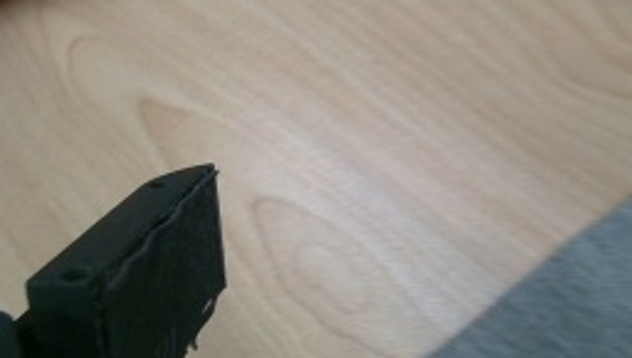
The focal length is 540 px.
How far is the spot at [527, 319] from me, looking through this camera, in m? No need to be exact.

Looks like 0.12 metres.

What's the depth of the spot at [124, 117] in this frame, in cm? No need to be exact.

Looks like 18 centimetres.

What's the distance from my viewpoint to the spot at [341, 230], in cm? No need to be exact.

The depth is 15 centimetres.

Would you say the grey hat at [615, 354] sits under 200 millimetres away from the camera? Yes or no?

Yes.

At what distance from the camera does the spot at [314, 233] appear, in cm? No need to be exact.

I'd say 15 centimetres.

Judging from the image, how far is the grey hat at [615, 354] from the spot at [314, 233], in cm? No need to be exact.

My estimate is 8 centimetres.

